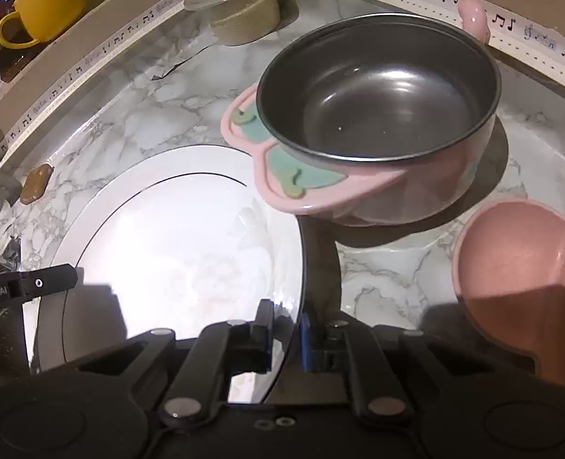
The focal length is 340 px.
farther from camera: the surface at <564, 222> or the surface at <419, 120>?
The surface at <419, 120>
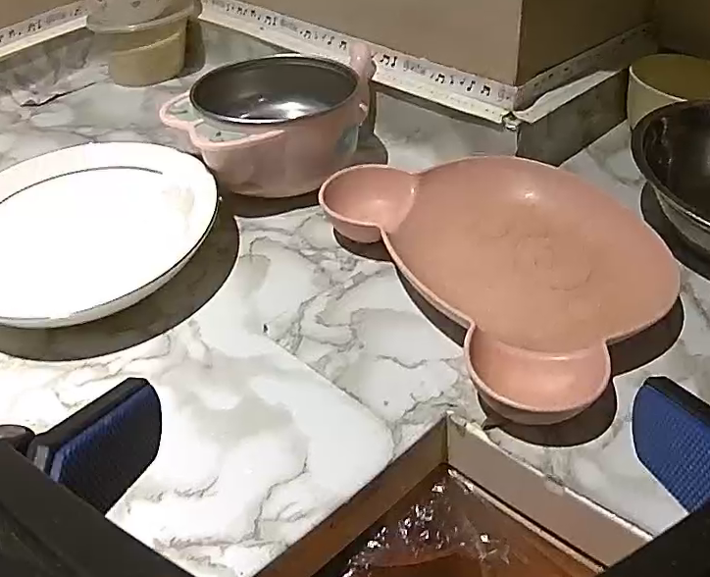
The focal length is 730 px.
farther from camera: the surface at <248, 405> or the surface at <611, 132>?
The surface at <611, 132>
